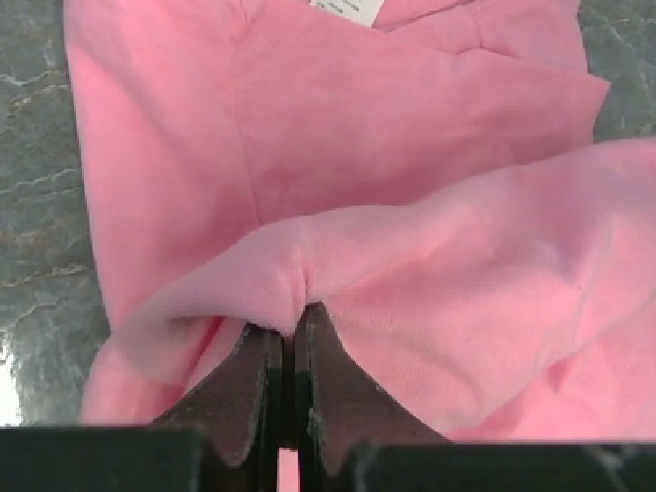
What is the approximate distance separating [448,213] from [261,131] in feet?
0.414

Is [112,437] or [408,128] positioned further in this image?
[408,128]

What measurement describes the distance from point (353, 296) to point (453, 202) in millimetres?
44

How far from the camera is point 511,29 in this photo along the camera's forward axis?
12.24 inches

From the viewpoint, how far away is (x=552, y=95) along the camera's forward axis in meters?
0.312

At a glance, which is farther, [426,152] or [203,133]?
[426,152]

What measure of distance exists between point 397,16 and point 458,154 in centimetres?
7.2

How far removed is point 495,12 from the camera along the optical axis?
0.309 m

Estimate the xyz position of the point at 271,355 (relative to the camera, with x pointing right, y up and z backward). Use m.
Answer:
(-0.010, -0.018, -0.107)

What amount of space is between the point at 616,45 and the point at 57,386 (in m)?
0.329

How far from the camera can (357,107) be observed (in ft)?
0.947

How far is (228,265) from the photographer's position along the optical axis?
0.452 feet

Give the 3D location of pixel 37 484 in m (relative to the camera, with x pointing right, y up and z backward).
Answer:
(-0.015, -0.012, -0.032)

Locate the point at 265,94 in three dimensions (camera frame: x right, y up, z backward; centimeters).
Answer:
(-2.8, 6.7, -27.7)

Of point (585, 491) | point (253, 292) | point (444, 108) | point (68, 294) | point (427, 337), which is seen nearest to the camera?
point (585, 491)

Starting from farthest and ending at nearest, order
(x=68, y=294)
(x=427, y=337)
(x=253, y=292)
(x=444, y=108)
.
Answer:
(x=444, y=108) → (x=68, y=294) → (x=427, y=337) → (x=253, y=292)

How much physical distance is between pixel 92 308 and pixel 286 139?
110mm

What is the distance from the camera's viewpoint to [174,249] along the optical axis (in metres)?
0.258

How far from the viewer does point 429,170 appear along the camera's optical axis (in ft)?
0.975

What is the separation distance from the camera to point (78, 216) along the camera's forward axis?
10.16 inches

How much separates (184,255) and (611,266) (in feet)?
0.521

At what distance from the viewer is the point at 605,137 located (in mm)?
341
